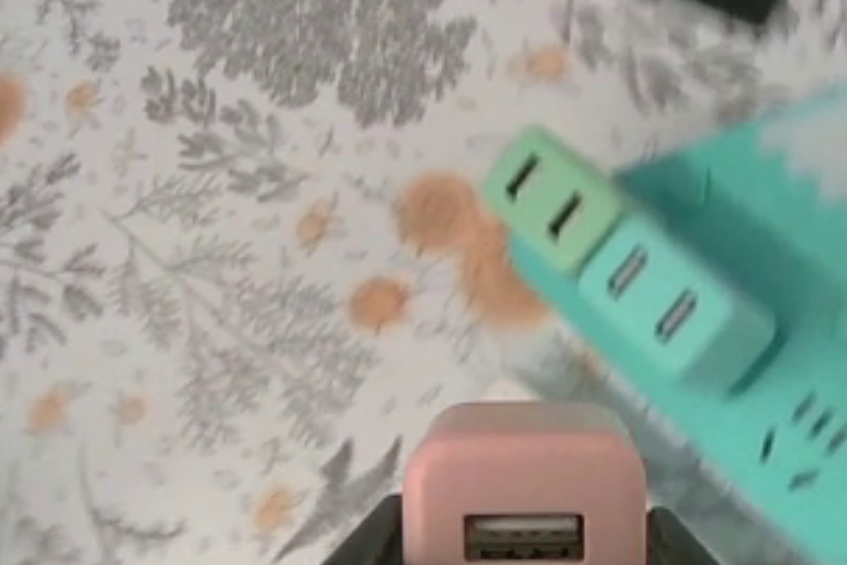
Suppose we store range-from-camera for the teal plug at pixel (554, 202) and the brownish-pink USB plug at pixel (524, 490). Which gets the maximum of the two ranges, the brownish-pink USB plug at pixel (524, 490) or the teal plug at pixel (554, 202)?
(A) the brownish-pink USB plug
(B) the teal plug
(B)
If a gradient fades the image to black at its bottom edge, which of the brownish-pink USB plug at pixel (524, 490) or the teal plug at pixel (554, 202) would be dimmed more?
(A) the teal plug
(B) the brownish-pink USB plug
(B)
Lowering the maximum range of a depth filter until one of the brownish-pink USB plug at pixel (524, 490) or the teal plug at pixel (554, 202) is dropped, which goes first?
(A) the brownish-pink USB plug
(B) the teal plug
(B)
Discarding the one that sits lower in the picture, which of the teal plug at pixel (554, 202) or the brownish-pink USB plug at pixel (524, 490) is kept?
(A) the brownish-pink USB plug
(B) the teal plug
(B)
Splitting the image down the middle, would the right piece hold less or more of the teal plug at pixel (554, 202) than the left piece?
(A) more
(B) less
(A)
